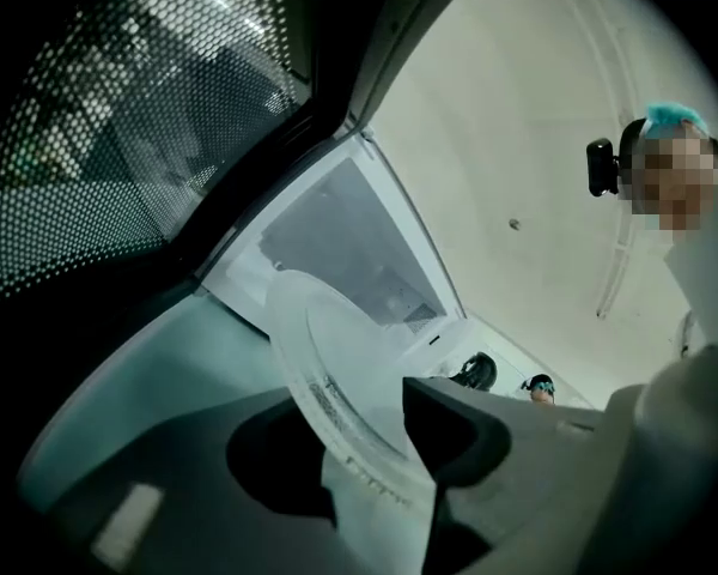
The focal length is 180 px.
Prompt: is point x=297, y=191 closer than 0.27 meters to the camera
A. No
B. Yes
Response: B.

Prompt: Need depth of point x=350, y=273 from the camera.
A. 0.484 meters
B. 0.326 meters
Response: A.

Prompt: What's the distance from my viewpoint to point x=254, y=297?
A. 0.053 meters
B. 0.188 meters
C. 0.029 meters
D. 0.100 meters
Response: B.

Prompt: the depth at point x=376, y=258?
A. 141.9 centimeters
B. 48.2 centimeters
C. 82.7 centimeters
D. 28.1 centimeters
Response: B.

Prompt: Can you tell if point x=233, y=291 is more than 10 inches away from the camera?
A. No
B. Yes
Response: A.

